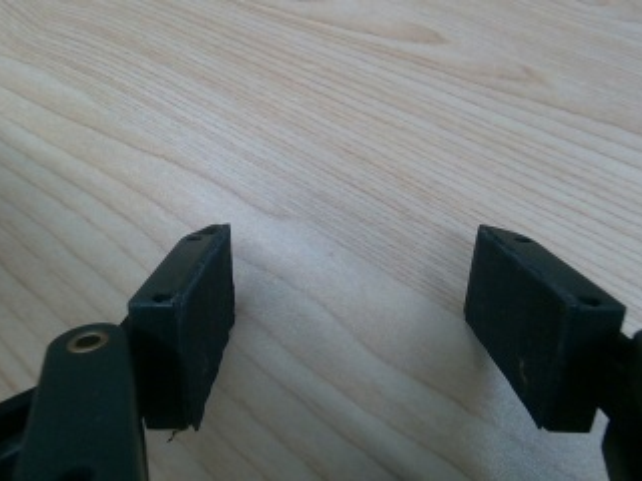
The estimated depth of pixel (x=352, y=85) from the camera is 14.7 cm.
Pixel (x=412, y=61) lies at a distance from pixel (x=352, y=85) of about 2.5 cm.
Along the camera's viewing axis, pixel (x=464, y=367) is 10.2 cm out.
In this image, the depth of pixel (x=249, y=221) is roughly 12.1 cm.
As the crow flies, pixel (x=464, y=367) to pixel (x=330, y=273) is 3.9 cm.
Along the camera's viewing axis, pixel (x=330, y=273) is 11.3 cm out.
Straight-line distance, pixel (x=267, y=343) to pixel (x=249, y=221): 3.5 cm.
